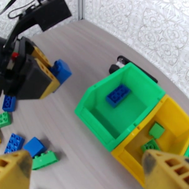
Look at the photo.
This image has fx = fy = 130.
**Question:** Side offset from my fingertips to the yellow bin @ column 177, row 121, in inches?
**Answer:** 8.6 inches to the right

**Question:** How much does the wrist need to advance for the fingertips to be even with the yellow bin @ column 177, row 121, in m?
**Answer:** around 0.143 metres

